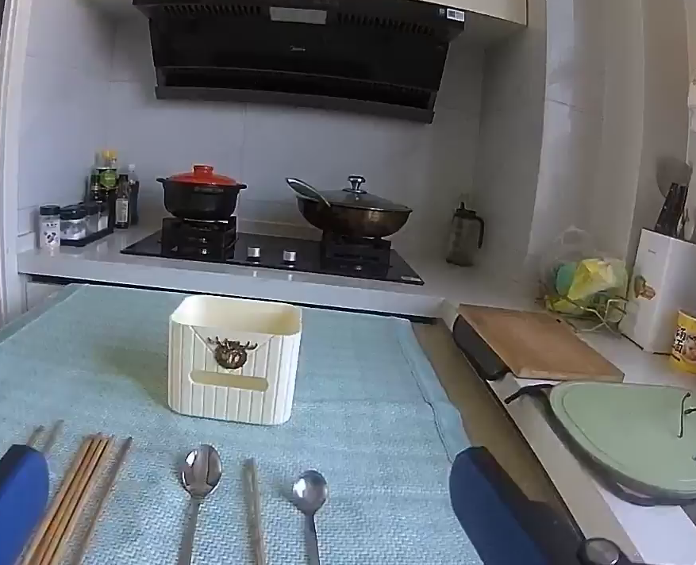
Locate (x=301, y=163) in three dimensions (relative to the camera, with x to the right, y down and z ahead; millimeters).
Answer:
(-142, -385, 1554)

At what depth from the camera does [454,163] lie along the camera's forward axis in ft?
5.214

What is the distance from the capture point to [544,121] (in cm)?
109.4

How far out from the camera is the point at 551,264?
3.691 feet

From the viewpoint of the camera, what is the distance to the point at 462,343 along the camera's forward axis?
904 millimetres

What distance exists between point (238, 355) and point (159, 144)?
1.188 metres

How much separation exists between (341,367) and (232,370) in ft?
0.870

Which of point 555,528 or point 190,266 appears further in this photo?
point 190,266

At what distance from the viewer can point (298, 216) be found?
1.592m

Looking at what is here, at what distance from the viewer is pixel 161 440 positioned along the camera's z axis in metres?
0.511

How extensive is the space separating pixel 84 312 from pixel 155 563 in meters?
0.644

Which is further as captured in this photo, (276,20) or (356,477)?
(276,20)

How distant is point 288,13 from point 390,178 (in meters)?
0.629

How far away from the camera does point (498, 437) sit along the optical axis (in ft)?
2.098

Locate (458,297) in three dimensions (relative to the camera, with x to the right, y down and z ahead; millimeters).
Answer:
(253, 33, 1094)

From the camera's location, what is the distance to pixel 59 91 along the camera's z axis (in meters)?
1.080

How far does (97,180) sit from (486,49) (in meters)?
1.343

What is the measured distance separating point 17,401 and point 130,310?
1.277 ft

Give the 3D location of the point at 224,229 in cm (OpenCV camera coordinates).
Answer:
(-33.4, -14.5, 129.4)

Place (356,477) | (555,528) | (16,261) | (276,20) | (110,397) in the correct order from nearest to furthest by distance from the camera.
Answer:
(555,528) < (356,477) < (110,397) < (16,261) < (276,20)

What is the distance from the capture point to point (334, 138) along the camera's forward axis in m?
1.542

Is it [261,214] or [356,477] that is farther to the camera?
[261,214]

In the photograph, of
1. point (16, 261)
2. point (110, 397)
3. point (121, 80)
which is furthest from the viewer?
point (121, 80)
